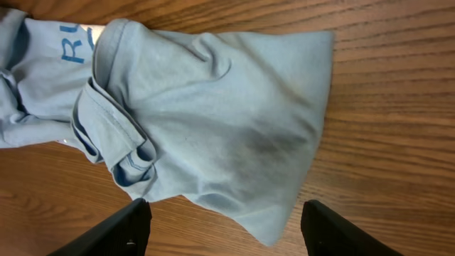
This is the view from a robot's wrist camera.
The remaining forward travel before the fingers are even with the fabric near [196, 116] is 12.6 centimetres.
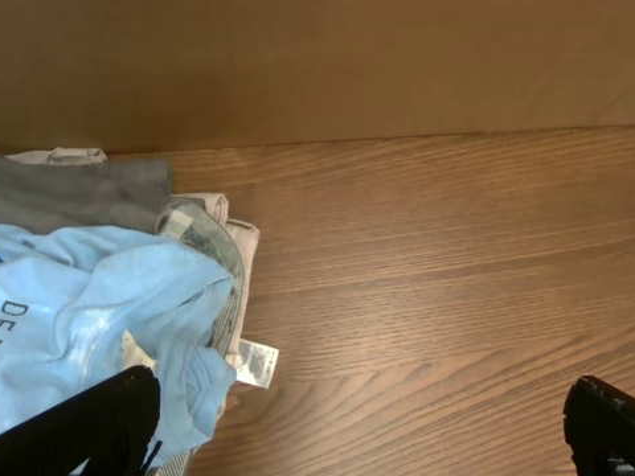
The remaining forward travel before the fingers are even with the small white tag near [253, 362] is 23.5 centimetres.
